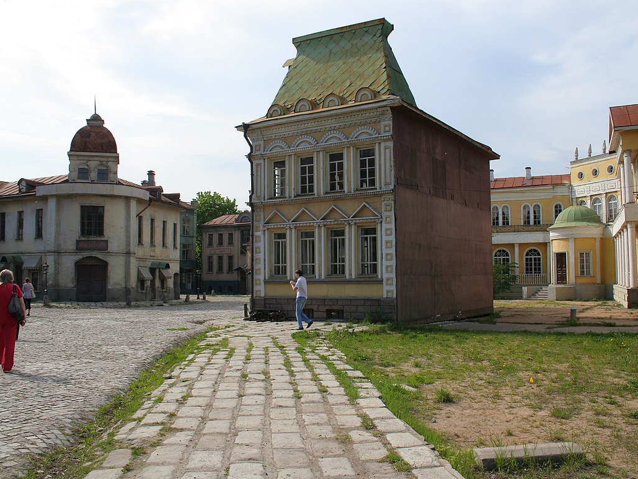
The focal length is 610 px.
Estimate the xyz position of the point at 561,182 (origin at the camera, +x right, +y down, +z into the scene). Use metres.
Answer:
(21.79, -5.10, 54.49)

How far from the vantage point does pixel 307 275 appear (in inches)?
813

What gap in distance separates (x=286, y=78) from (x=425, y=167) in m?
6.41

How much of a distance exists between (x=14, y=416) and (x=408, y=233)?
1420 centimetres

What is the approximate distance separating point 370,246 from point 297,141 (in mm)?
4444

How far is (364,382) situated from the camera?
27.9 feet

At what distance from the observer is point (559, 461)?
4982 mm

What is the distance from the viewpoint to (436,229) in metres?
21.1

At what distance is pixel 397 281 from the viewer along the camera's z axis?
18.6 meters

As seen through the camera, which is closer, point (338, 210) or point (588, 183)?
point (338, 210)

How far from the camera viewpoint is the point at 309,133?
20448 millimetres

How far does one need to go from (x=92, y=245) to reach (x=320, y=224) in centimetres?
2186

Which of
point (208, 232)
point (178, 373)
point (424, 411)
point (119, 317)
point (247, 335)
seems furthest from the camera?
point (208, 232)

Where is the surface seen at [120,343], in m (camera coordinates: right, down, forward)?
(-4.59, 2.40, 13.99)

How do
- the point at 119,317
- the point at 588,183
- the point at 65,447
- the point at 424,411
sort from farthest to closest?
the point at 588,183 → the point at 119,317 → the point at 424,411 → the point at 65,447

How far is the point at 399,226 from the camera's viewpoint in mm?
18755

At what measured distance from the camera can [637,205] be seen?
28638 mm

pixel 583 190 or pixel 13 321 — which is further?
pixel 583 190

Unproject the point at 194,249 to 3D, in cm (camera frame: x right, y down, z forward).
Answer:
(-1424, 117, 6916)

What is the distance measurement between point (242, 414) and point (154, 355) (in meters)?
5.72

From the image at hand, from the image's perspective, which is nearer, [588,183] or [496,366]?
[496,366]

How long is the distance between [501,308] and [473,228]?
829 cm

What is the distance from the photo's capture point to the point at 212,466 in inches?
194
